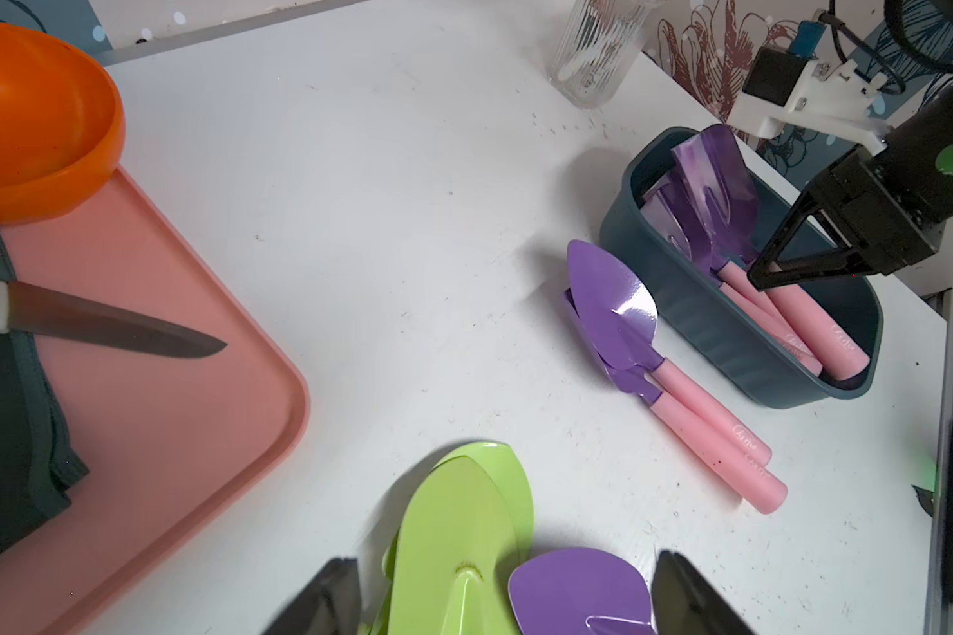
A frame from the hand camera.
Question: Toward the orange bowl near [10, 114], does the pink tray near [178, 428] need to move up or down in the image? Format: JSON
Answer: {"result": "up"}

Question: Is the pink tray near [178, 428] found to the left or right of the orange bowl near [10, 114] in this wrist-cam image? Format: JSON
Answer: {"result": "right"}

Question: Is a 40 centimetres forward movement of the gripper going to undershoot the orange bowl near [10, 114] with the fingertips? Format: JSON
Answer: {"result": false}

